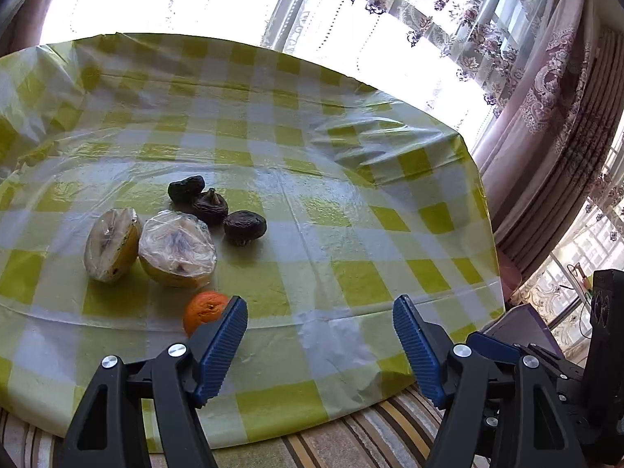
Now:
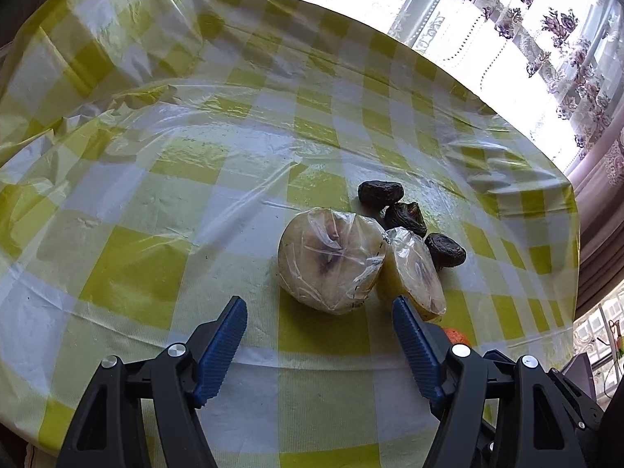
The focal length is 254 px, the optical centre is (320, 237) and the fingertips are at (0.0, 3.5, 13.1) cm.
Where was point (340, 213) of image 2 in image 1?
[117, 211]
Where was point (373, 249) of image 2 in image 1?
[126, 230]
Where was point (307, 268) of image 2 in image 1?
[95, 253]
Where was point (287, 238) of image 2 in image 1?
[90, 236]
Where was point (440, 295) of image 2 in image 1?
[200, 261]
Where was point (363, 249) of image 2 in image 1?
[121, 231]
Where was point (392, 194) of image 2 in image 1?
[187, 186]
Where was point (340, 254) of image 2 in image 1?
[109, 239]
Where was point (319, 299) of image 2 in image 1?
[96, 272]
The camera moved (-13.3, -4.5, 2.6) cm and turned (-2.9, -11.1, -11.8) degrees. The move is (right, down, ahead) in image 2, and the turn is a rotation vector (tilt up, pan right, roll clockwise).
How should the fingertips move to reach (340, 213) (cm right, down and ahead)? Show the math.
In image 1: (117, 211)
Lens distortion: too large to triangulate
Depth by eye ≈ 15.4 cm
Right of the camera = (x − centre x) × depth ÷ focal length = (340 − 320) × 15.4 ÷ 254 = 1.2 cm
Down from the camera = (y − centre y) × depth ÷ focal length = (213 − 237) × 15.4 ÷ 254 = -1.5 cm
Offset = (right, down, depth) − fingertips = (1.2, -1.5, 15.4) − (0.0, 3.5, 13.1) = (1.2, -5.0, 2.3) cm
Would closing now pinch that exact spot? no
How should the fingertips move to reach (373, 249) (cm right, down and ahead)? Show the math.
In image 1: (126, 230)
Lens distortion: too large to triangulate
Depth by eye ≈ 13.9 cm
Right of the camera = (x − centre x) × depth ÷ focal length = (373 − 320) × 13.9 ÷ 254 = 2.9 cm
Down from the camera = (y − centre y) × depth ÷ focal length = (249 − 237) × 13.9 ÷ 254 = 0.7 cm
Offset = (right, down, depth) − fingertips = (2.9, 0.7, 13.9) − (0.0, 3.5, 13.1) = (2.9, -2.8, 0.8) cm
Would closing now pinch that exact spot? no
